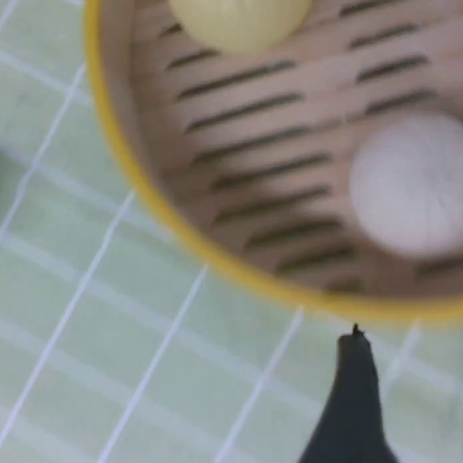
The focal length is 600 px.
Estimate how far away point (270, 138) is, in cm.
24.0
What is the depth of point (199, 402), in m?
0.269
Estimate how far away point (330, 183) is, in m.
0.233
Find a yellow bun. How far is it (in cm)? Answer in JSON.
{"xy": [239, 19], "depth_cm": 20.2}
